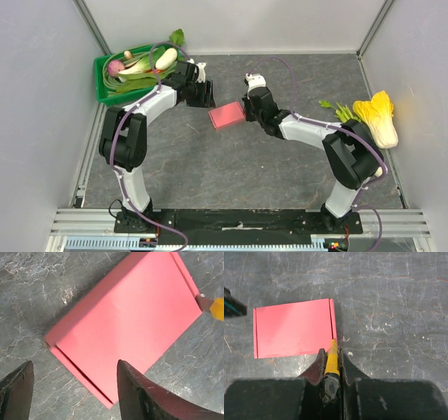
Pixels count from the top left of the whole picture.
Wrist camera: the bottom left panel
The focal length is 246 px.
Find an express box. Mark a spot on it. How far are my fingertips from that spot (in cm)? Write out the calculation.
Where the fingertips would meet: pixel (74, 368), depth ≈ 14.9 cm
Express box: pixel (130, 320), depth ≈ 19.9 cm
Ahead = object depth - fingertip depth = 19.9 - 14.9 = 5.0 cm
Right of the fingertips ≈ 4.5 cm
Down from the fingertips ≈ -3.2 cm
Total distance = √(ahead² + right² + down²) = √(5.0² + 4.5² + (-3.2)²) = 7.4 cm
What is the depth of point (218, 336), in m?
0.273
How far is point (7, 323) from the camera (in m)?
0.193
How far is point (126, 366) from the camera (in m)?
0.133
